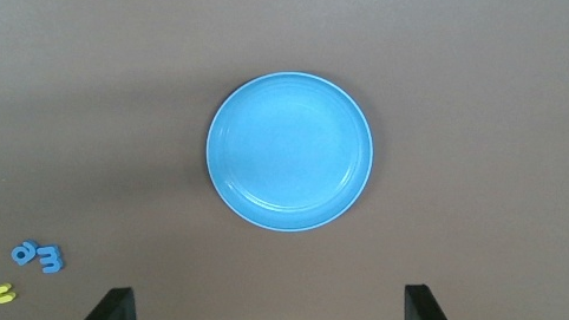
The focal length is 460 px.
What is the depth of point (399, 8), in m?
0.532
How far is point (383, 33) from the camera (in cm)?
53.9
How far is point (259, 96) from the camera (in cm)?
54.8
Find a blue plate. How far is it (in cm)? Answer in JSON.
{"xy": [289, 141], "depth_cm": 56.2}
